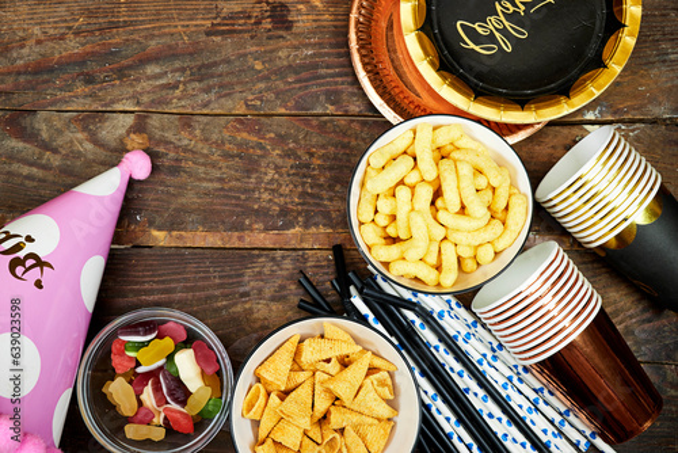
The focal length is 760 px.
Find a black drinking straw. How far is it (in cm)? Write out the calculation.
Pixel: (345, 284)
Opposite edges: (334, 246), (354, 319)
Size in pixels = √((354 − 334)² + (319 − 246)²) = 76 px
Actual size ≈ 5.8 cm
Distance = focal length × actual size ÷ size in pixels = 760 × 5.8 ÷ 76 = 58.0 cm
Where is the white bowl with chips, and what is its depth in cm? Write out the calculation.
Pixel: (495, 155)
Opposite edges: (368, 263), (515, 152)
Size in pixels = √((515 − 368)² + (263 − 152)²) = 184 px
Actual size ≈ 13.0 cm
Distance = focal length × actual size ÷ size in pixels = 760 × 13.0 ÷ 184 = 53.7 cm
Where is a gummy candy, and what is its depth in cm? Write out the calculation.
Pixel: (189, 369)
Opposite edges: (182, 349), (195, 389)
Size in pixels = √((195 − 182)² + (389 − 349)²) = 42 px
Actual size ≈ 3.1 cm
Distance = focal length × actual size ÷ size in pixels = 760 × 3.1 ÷ 42 = 56.1 cm
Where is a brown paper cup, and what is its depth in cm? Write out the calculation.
Pixel: (602, 381)
Opposite edges: (568, 343), (644, 429)
Size in pixels = √((644 − 568)² + (429 − 343)²) = 115 px
Actual size ≈ 8.3 cm
Distance = focal length × actual size ÷ size in pixels = 760 × 8.3 ÷ 115 = 54.9 cm
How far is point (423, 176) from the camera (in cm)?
53.1
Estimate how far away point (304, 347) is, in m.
0.542
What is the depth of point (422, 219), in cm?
51.7
